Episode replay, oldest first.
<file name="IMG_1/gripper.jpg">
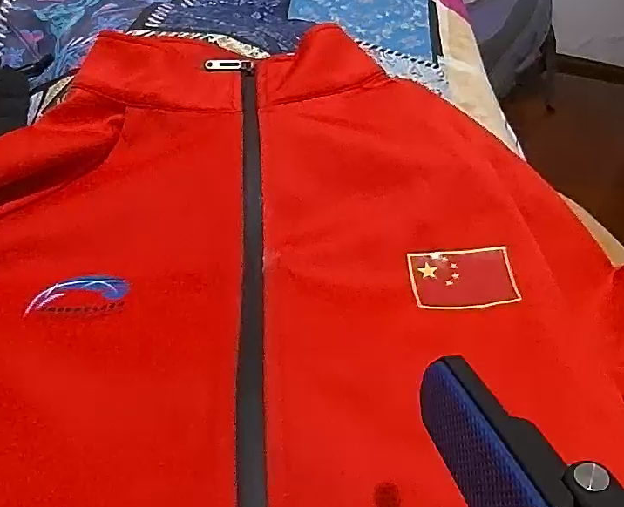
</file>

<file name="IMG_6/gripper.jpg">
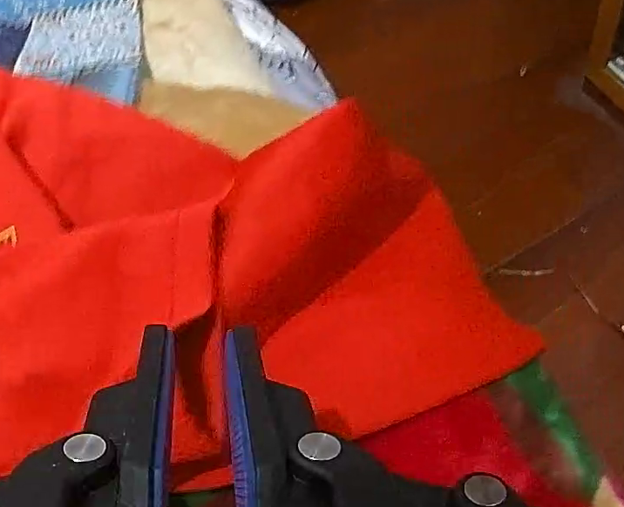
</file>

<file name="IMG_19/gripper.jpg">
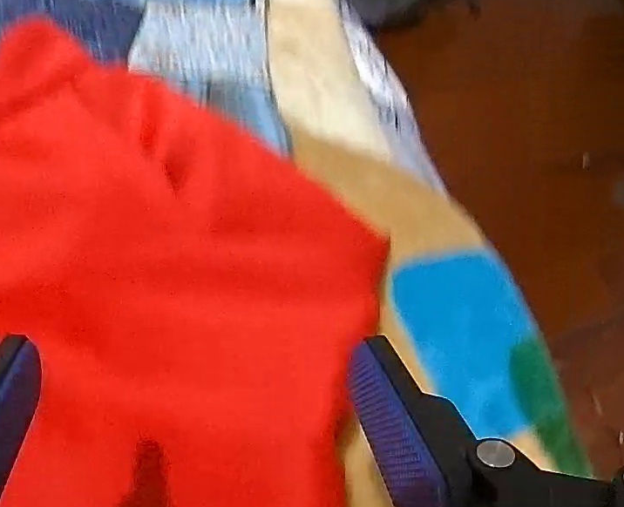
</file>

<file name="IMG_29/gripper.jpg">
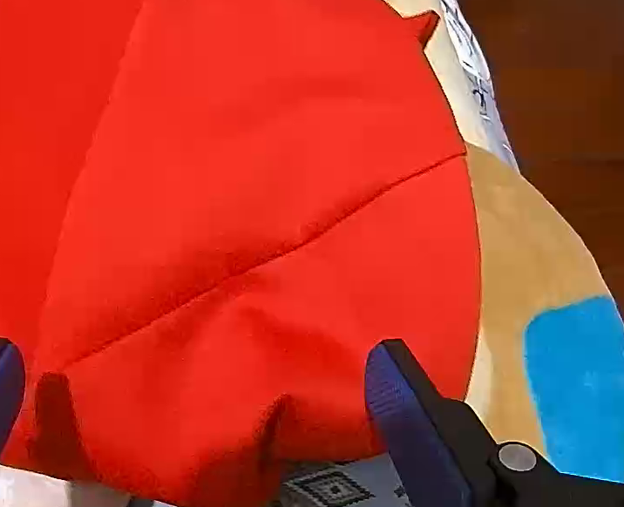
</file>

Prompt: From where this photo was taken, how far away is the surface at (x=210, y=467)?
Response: 128 mm

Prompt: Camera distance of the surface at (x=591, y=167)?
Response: 990 mm

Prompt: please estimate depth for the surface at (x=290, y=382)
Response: 139 mm

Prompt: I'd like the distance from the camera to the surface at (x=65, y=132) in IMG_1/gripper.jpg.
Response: 324 mm

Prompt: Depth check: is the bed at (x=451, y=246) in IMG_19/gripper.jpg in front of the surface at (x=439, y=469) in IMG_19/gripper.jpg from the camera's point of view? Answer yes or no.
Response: no

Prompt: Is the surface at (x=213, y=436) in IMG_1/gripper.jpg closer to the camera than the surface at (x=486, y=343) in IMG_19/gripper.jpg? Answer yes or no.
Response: yes

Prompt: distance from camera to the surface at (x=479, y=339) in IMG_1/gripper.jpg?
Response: 239 mm

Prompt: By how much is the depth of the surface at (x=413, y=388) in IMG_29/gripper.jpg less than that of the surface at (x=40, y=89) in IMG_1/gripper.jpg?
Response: 298 mm

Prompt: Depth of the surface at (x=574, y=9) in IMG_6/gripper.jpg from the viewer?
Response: 1252 mm

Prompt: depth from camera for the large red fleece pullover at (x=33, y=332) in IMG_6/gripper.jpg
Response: 183 mm

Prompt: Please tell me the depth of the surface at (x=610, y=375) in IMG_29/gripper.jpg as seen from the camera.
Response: 217 mm

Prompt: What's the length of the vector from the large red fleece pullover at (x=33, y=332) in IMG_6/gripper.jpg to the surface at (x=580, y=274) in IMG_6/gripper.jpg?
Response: 874 mm

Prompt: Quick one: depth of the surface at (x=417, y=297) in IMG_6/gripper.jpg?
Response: 228 mm

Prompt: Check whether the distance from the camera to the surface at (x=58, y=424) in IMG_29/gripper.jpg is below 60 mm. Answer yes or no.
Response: no

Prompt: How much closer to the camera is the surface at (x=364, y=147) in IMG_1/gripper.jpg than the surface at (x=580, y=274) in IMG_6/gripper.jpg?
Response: 531 mm

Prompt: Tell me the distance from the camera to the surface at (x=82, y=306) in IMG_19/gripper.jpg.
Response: 209 mm

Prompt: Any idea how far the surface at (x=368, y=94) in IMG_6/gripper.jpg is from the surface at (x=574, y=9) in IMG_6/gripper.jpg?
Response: 726 mm

